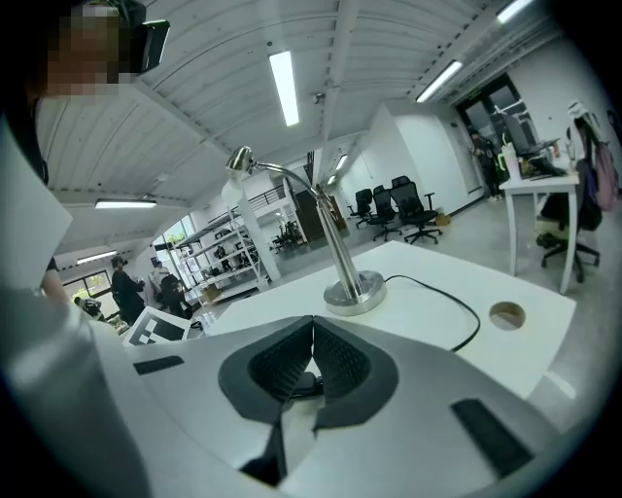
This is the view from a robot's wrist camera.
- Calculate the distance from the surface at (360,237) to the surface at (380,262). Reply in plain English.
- Around 359 cm, point to point.
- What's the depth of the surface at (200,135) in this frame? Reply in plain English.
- Estimated at 146 cm.
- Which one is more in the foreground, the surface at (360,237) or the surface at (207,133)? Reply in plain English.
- The surface at (207,133) is in front.
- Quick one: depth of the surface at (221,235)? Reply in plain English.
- 324 cm.
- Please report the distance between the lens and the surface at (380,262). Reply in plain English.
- It's 46 cm away.
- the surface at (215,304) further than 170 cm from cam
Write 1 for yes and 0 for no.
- 1
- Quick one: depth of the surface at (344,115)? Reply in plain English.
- It's 251 cm away.
